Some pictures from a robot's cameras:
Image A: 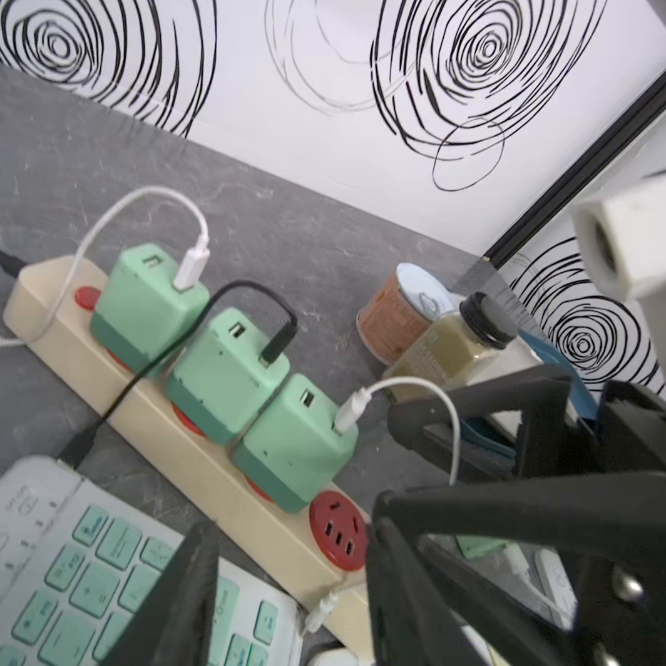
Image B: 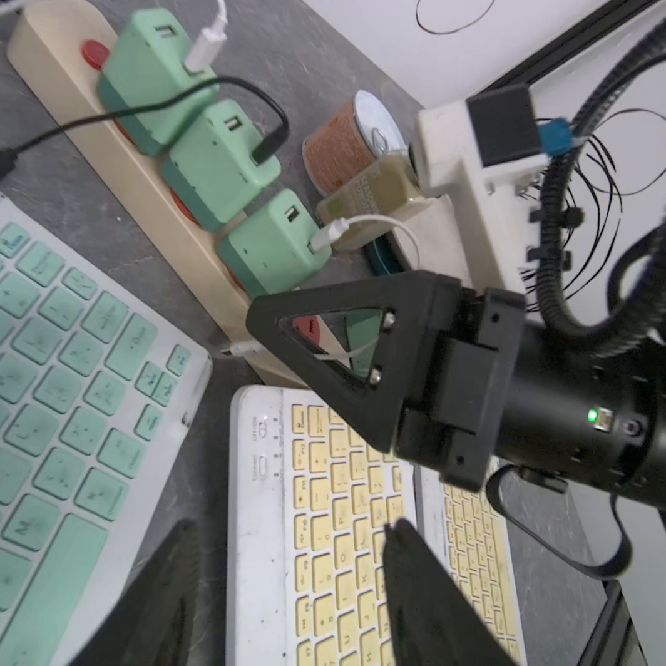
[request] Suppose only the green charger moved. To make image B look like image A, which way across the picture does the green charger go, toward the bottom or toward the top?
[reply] toward the bottom
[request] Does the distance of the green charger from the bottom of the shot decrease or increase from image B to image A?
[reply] decrease
